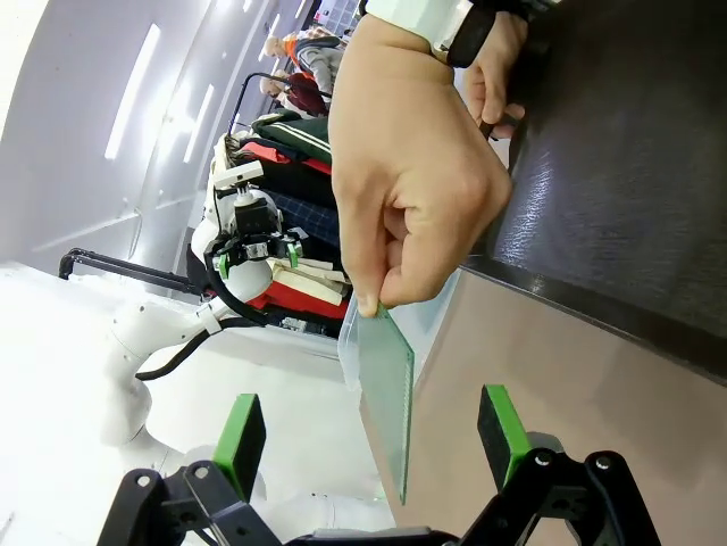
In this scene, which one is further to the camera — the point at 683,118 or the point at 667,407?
the point at 667,407

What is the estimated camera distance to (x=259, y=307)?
2.067 metres

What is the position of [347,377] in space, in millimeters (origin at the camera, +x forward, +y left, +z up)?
(672, 28, -159)

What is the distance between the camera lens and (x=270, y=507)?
2.482 feet

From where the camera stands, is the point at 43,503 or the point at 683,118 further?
the point at 43,503

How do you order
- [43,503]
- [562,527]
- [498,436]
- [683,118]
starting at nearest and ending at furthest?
[498,436] → [683,118] → [562,527] → [43,503]

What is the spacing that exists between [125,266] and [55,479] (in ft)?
3.729

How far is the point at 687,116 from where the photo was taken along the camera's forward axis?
0.192 m

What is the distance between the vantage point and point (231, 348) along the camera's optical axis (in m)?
1.867

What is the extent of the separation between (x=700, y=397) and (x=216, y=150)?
77.75 inches

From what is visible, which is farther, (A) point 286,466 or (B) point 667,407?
(A) point 286,466

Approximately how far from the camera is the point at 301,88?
116.07 inches

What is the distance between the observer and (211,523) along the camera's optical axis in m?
0.076

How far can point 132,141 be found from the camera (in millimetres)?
2990

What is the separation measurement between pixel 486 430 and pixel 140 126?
12.452 feet

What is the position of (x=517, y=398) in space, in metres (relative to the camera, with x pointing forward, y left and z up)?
(0.404, -0.164, -0.124)

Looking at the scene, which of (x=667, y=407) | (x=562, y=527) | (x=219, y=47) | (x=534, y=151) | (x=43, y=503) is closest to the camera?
(x=667, y=407)

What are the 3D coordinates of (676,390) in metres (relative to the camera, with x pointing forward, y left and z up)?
(0.226, -0.224, -0.078)

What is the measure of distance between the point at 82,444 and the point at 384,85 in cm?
180.5

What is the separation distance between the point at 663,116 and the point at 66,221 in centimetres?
307.8

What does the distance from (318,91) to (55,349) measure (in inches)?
96.63

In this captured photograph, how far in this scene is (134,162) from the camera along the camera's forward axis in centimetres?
320.0

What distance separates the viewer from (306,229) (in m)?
1.754
